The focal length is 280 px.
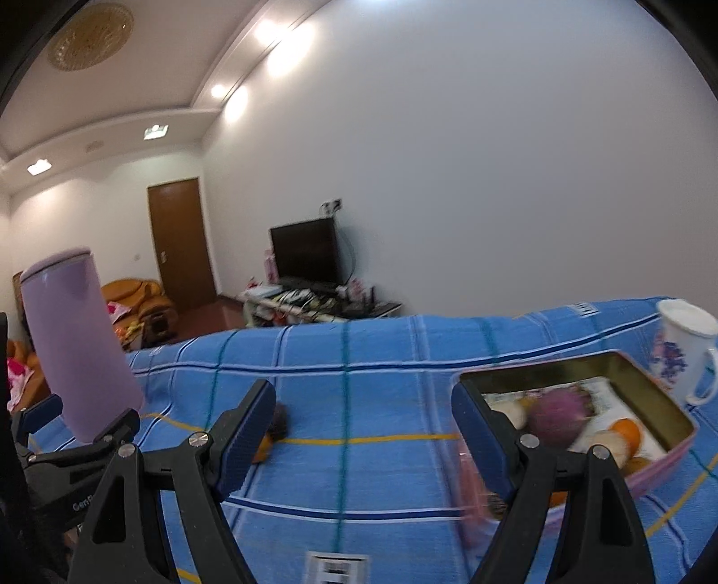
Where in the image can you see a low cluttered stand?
[313, 306]

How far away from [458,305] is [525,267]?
41.1cm

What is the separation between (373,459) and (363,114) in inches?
68.04

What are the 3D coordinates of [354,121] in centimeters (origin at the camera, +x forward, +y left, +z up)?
(141.0, 4.4, 116.0)

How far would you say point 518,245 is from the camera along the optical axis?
1.05 metres

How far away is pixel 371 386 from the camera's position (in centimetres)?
26.9

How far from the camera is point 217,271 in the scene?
3855 mm

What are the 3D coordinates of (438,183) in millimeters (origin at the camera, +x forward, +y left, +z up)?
(1223, -376, 622)

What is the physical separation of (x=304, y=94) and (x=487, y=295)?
191.6 centimetres

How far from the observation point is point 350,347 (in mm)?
295

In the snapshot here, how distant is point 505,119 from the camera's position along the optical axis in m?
0.87

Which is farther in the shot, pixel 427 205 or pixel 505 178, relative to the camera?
pixel 427 205

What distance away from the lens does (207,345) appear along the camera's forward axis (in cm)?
32.2

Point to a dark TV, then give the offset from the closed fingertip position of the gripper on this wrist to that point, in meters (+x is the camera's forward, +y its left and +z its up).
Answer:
(305, 251), offset (1.743, 0.395, 0.448)

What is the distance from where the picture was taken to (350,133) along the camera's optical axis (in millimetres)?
1464

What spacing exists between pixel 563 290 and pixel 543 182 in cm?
47.0

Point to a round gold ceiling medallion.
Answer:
(90,35)

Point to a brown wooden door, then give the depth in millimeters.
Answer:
[181,242], 3458 millimeters

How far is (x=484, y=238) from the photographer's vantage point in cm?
115.7

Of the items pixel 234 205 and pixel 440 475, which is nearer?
pixel 440 475

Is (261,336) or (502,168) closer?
(261,336)
